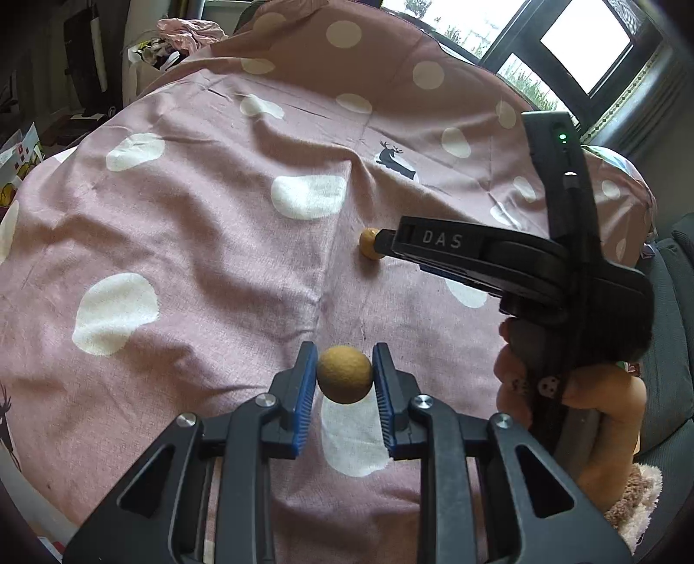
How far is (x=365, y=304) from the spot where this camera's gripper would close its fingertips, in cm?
7.9

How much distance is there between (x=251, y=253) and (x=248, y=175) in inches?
3.25

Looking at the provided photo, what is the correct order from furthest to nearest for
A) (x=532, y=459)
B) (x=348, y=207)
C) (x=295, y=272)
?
(x=348, y=207), (x=295, y=272), (x=532, y=459)

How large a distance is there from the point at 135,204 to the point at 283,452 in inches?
8.50

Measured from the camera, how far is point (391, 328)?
20.3cm

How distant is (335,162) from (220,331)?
185mm

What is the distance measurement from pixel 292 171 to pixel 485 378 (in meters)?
0.27

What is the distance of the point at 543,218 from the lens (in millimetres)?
468

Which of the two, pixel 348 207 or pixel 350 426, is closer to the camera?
pixel 350 426

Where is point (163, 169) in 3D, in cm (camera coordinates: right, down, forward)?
(-16.6, -10.3, 18.0)

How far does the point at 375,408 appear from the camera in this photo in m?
0.16

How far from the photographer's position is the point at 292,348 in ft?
0.45

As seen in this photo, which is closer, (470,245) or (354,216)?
(470,245)

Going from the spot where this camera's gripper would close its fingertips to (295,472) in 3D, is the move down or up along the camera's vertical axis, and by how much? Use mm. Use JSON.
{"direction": "down", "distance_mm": 57}

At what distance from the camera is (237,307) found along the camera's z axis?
0.15 metres

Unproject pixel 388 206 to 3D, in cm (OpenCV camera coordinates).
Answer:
(4.0, -7.8, 25.6)

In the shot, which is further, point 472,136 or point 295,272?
point 472,136

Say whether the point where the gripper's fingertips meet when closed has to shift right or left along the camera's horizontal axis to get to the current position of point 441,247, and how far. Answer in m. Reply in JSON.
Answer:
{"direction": "right", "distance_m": 0.037}

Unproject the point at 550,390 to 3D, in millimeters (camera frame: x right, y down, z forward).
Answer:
(89, 47, 85)

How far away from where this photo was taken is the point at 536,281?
70 mm

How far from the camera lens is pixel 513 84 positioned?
83.2 centimetres

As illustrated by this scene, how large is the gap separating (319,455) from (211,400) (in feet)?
0.21

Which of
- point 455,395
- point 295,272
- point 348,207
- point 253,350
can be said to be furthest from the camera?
point 348,207

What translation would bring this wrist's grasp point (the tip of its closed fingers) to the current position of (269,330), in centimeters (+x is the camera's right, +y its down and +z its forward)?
(-4.4, -0.8, 1.5)

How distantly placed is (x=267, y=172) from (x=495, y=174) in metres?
0.43

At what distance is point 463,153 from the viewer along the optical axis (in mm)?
411

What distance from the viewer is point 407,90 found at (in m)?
0.41
